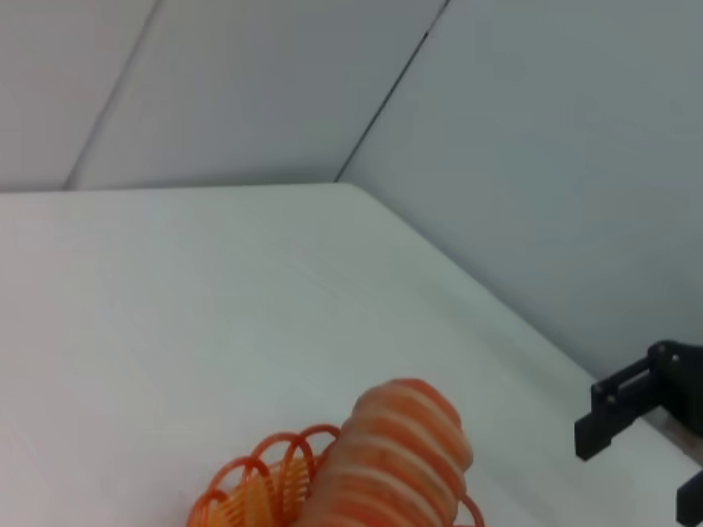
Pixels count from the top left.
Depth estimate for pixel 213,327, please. About 55.0 cm
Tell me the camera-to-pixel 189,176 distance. About 70.3 cm
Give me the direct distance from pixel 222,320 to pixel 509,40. About 42.6 cm
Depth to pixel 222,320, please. About 56.2 cm
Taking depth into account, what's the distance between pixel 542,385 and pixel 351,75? About 30.8 cm
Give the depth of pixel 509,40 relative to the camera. About 84.3 cm
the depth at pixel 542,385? About 75.6 cm
